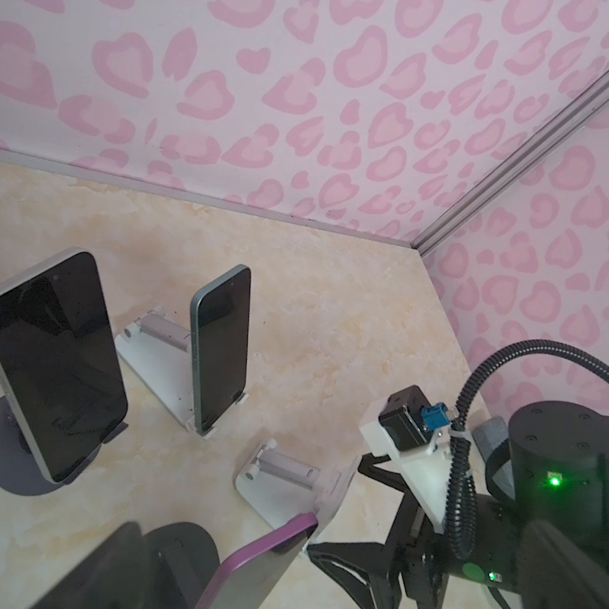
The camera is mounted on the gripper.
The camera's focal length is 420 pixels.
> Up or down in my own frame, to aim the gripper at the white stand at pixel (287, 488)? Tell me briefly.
It's down in the gripper's frame.
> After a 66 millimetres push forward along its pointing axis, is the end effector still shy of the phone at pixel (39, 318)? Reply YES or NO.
YES
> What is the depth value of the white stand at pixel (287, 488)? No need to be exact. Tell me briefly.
That's 436 millimetres.
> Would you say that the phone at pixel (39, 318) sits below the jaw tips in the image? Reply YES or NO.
NO.
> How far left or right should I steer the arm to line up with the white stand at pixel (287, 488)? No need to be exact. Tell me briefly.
Close to 49 millimetres left.
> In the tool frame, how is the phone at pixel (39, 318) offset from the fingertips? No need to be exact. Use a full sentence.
The gripper should go 164 millimetres left, 22 millimetres down and 143 millimetres forward.
